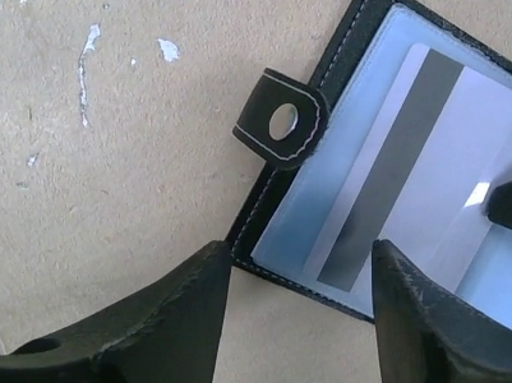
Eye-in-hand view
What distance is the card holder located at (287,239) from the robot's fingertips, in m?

0.020

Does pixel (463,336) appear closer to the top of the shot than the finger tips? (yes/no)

no

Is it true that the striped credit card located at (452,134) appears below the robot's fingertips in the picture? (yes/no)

no

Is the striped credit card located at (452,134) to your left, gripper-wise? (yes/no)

no

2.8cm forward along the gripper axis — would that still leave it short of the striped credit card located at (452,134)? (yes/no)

yes

